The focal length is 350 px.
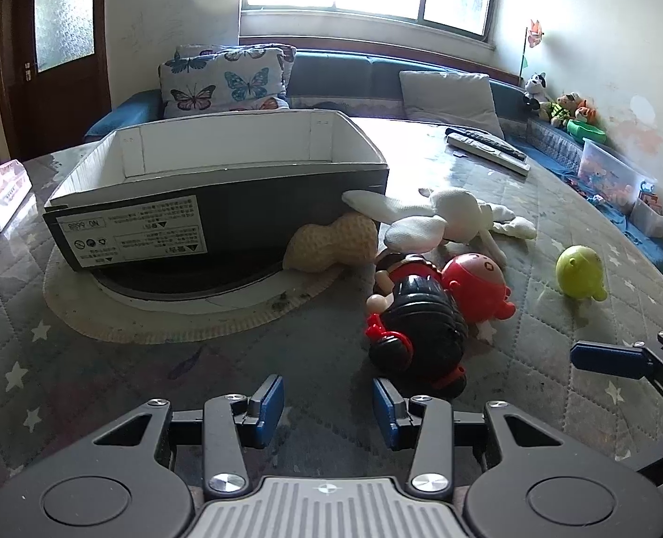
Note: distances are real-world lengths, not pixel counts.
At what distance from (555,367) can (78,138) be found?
250.1cm

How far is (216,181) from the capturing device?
0.745 feet

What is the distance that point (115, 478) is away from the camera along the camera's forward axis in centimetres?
5.1

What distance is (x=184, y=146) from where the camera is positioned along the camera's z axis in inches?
15.00

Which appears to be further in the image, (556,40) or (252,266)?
(556,40)

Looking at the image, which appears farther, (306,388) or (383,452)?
(306,388)

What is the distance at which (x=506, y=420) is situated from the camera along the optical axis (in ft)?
0.268

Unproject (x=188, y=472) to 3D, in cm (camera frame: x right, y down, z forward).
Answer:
(-7.0, 9.8, 13.8)

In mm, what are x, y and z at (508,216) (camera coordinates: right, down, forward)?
(199, -62, 355)

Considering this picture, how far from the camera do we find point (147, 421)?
81 millimetres

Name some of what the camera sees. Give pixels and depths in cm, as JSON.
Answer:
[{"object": "white plush rabbit", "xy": [448, 214], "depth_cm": 27.1}, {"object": "peanut toy", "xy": [331, 247], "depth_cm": 24.8}, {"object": "green toy", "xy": [579, 272], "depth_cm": 25.1}, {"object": "black-haired doll", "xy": [420, 331], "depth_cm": 17.2}, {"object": "open cardboard box", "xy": [214, 191], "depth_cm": 23.0}, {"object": "white mat", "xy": [149, 312], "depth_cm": 22.5}]

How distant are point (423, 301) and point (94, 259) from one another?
0.841ft

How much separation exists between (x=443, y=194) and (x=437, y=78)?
1.859 m

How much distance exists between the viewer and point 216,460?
67 millimetres

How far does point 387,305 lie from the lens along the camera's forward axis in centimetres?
18.9

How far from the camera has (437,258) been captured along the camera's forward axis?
29.9 cm

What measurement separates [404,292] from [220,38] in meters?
1.997

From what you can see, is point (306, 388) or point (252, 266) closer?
point (306, 388)
